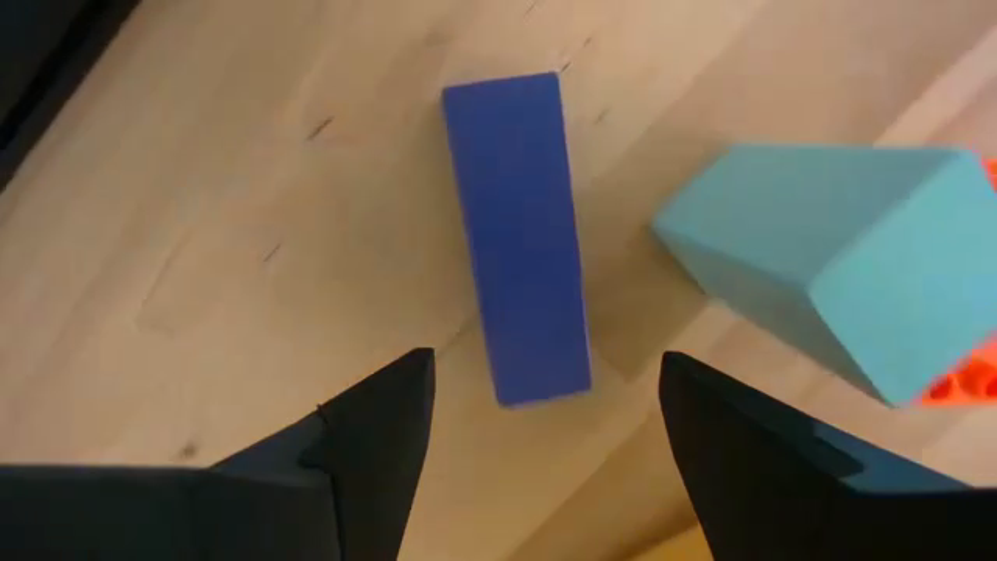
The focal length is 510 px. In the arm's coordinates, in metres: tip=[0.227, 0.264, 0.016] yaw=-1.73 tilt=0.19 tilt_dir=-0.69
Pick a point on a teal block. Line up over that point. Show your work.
Teal block: pixel (824, 267)
Where the gripper would land: (535, 345)
Gap right in the picture ≈ 0.041 m
Gap up in the picture ≈ 0.026 m
Picture right, in the arm's axes = (cos(yaw), sin(yaw)) = (cos(-1.73), sin(-1.73)) = (-0.159, -0.987)
Picture up, in the arm's axes = (-sin(yaw), cos(yaw)) = (0.987, -0.159)
Move = gap right × picture right + gap up × picture up = 0.041 × (-0.159, -0.987) + 0.026 × (0.987, -0.159) = (0.019, -0.045) m
Goal = tip + move = (0.227, 0.264) + (0.019, -0.045) = (0.246, 0.219) m
Length of the move = √(0.019² + (-0.045)²) = 0.049 m
Lined up before the move (within 0.02 m)? 0.049 ≥ 0.02, so no
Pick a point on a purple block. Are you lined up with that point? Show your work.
Purple block: pixel (517, 236)
Where the gripper would land: (535, 345)
Gap right in the picture ≈ -0.005 m
Gap up in the picture ≈ 0.029 m
Picture right, in the arm's axes = (cos(yaw), sin(yaw)) = (cos(-1.73), sin(-1.73)) = (-0.159, -0.987)
Picture up, in the arm's axes = (-sin(yaw), cos(yaw)) = (0.987, -0.159)
Move = gap right × picture right + gap up × picture up = -0.005 × (-0.159, -0.987) + 0.029 × (0.987, -0.159) = (0.029, 0.000) m
Goal = tip + move = (0.227, 0.264) + (0.029, 0.000) = (0.256, 0.264) m
Length of the move = √(0.029² + 0.000²) = 0.029 m
Lined up (within 0.02 m)? 0.029 ≥ 0.02, so no
